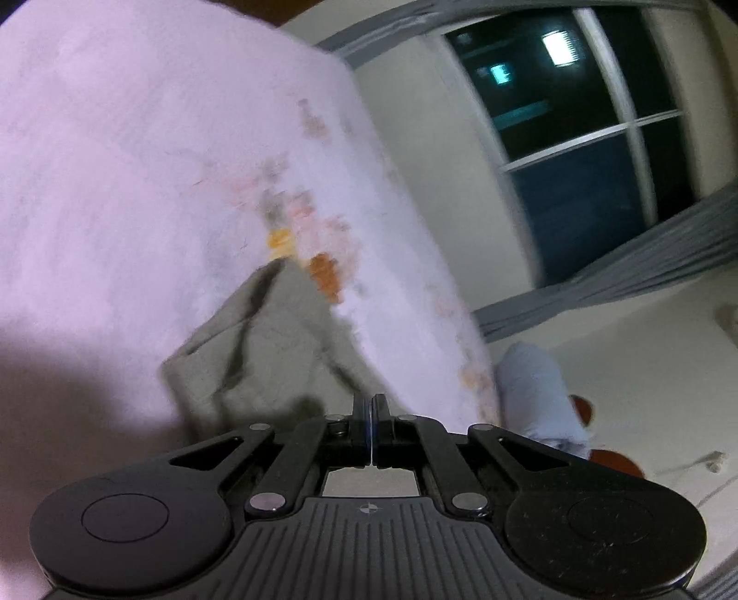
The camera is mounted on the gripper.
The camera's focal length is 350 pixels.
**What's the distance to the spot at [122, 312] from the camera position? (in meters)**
The depth is 0.123 m.

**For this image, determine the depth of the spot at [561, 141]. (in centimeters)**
Somewhere near 146.6 cm.

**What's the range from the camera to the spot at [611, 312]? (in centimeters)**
About 190.6 cm.

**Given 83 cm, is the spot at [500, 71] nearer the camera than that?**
no

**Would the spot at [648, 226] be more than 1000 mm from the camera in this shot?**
yes

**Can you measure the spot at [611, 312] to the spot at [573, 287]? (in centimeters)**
They're about 47.8 cm apart.

